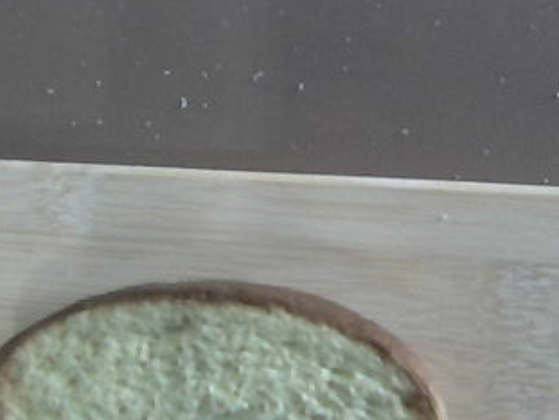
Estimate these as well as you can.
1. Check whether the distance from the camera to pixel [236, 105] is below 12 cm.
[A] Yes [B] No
B
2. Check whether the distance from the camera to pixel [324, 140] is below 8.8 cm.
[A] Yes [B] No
B
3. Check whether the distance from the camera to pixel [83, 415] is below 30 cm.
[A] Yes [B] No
A
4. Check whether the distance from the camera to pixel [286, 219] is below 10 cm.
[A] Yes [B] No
B
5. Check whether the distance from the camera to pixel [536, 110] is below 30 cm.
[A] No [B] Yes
B
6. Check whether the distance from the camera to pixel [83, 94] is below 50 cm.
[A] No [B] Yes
B
